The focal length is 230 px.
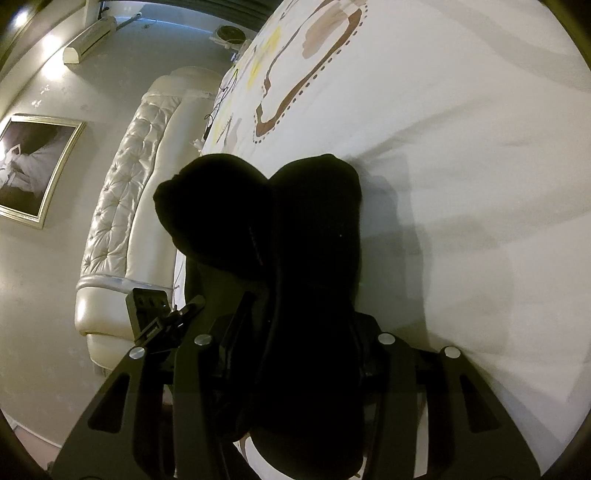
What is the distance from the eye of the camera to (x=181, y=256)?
846mm

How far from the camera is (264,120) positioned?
0.29 meters

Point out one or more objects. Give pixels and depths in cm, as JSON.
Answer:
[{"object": "patterned bedspread", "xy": [461, 129], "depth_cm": 6.6}]

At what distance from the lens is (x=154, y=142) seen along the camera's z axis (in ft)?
3.41

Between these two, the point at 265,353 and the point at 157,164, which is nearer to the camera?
the point at 265,353

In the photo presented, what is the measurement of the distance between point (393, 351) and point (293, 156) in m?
0.17

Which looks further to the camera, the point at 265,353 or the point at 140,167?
the point at 140,167

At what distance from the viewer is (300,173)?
115 millimetres

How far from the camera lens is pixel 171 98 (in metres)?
1.12

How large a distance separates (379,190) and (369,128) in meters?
0.04

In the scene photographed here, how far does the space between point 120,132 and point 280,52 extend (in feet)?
5.00

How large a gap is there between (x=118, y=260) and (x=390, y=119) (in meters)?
1.15

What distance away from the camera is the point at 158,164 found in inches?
39.72

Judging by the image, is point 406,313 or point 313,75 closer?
point 406,313

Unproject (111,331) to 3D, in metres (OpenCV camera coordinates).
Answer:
(-0.827, 0.417, 0.706)

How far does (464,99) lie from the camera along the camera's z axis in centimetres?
6.4

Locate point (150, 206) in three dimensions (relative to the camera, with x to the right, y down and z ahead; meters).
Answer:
(-0.715, -0.159, 0.945)

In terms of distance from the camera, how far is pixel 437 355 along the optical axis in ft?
0.20
